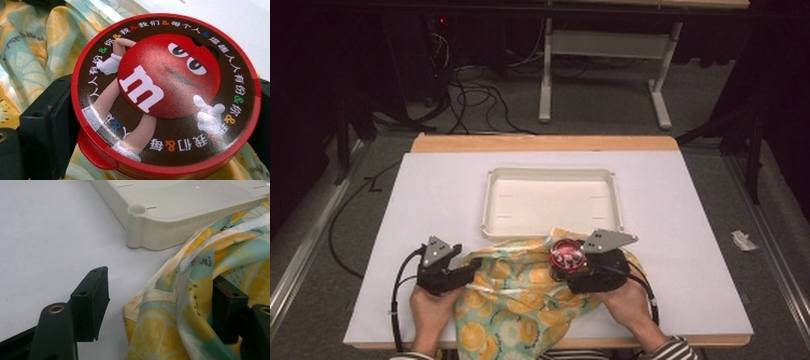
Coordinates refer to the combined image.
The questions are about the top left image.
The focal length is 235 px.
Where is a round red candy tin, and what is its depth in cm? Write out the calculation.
Location: (164, 97)
Endpoints: (72, 99), (259, 99)
Apparent size = 259 - 72 = 187 px
Physical size ~ 6.4 cm
Distance = focal length * physical size / apparent size = 235 * 6.4 / 187 = 8.0 cm
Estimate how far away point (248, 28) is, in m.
0.250
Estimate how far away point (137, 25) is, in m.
0.098
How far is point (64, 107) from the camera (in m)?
0.078
